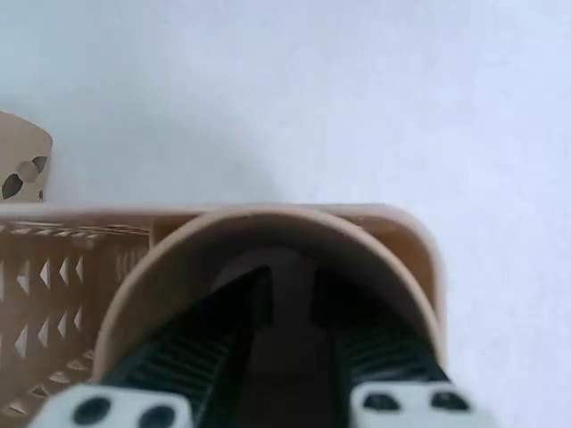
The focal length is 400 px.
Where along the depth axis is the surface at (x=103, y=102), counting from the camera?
26.9 centimetres
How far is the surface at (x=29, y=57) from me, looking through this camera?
27.4 centimetres
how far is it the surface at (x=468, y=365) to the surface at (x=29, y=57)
34.8 centimetres
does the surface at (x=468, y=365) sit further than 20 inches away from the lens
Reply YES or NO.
NO
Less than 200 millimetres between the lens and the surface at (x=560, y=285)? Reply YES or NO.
NO
